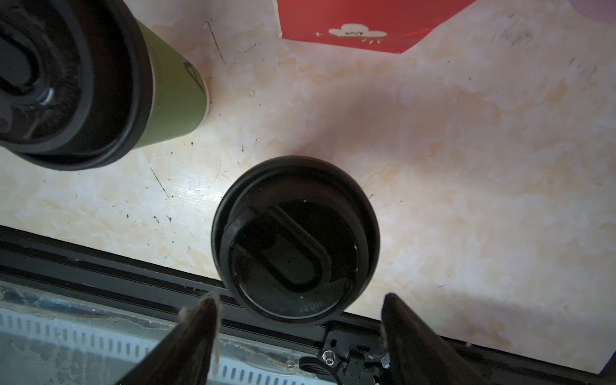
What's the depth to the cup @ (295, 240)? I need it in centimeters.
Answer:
9.5 centimeters
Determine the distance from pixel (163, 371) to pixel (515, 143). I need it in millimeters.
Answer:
297 millimeters
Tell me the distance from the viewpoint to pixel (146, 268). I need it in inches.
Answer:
9.7 inches
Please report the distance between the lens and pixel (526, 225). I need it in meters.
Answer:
0.223 meters
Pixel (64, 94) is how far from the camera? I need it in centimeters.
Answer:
8.9 centimeters
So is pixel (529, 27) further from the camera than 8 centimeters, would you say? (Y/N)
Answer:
Y
